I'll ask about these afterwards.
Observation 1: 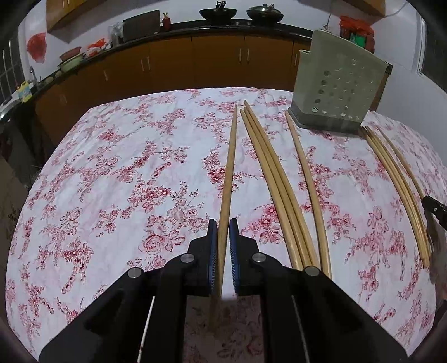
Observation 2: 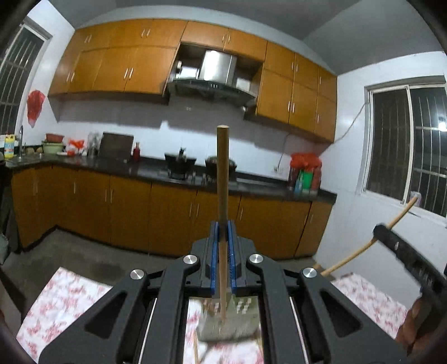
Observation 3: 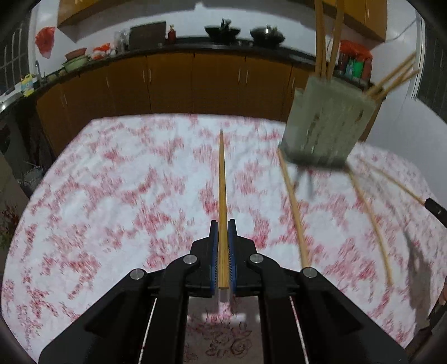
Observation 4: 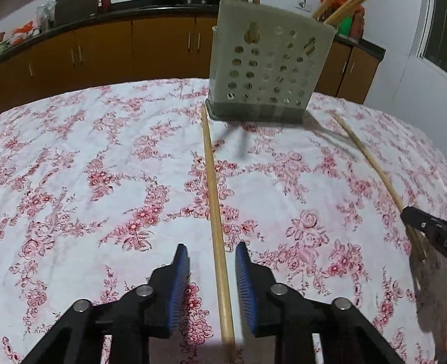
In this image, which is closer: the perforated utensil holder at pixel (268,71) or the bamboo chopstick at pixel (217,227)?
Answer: bamboo chopstick
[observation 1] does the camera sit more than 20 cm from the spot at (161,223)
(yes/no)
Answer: No
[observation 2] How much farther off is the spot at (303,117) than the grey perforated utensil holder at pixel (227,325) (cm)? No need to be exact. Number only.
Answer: 141
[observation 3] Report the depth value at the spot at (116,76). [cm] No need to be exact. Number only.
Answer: 104
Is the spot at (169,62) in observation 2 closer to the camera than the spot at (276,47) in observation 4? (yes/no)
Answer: No
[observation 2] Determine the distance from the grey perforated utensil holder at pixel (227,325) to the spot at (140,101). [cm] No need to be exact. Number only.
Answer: 201
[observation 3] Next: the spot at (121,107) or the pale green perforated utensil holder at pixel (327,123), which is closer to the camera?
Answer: pale green perforated utensil holder at pixel (327,123)
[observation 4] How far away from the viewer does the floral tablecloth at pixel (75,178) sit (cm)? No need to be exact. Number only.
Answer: 16
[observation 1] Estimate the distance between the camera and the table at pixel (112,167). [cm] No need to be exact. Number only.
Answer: 17
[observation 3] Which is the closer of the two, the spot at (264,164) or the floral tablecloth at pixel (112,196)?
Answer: floral tablecloth at pixel (112,196)
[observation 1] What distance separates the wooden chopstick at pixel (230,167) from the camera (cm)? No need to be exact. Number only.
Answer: 17
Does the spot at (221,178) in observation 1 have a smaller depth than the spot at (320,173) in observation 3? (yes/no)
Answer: Yes
